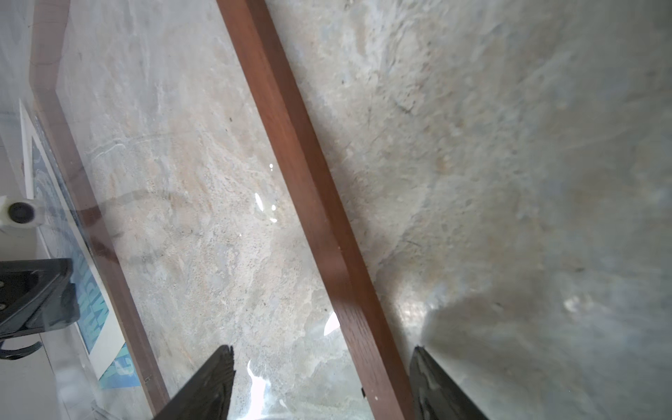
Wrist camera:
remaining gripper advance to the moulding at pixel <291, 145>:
5.0 cm
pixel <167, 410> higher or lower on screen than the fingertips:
Lower
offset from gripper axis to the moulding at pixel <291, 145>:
Left by 1.4 cm, up by 7.0 cm
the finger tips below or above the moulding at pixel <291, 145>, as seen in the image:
Below
